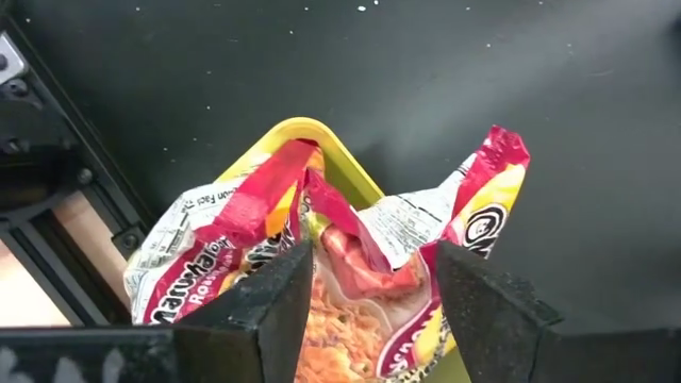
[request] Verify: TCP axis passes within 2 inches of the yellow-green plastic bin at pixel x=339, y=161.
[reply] yep
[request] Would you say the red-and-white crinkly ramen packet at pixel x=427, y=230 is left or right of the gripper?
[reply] right
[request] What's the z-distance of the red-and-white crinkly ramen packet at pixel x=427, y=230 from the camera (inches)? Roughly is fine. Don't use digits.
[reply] five inches
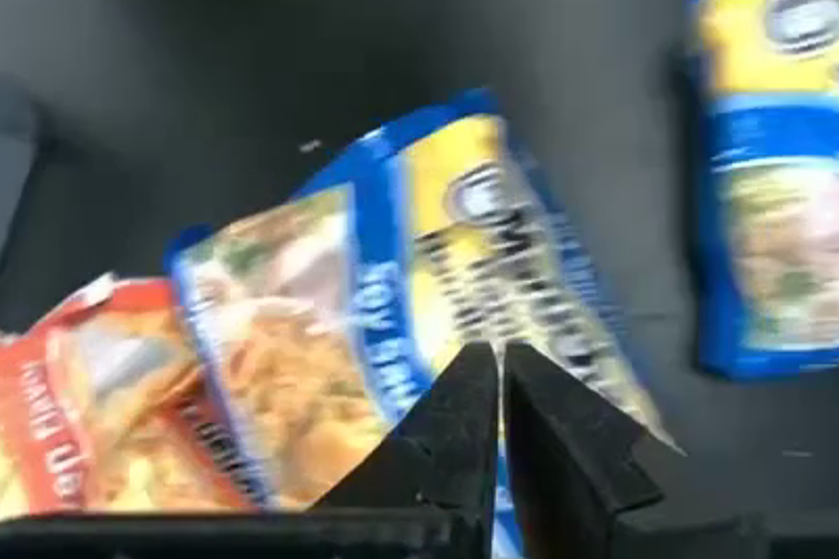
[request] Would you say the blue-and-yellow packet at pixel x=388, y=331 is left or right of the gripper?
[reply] left
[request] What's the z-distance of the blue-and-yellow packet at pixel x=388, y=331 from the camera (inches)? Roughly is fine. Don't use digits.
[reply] eight inches
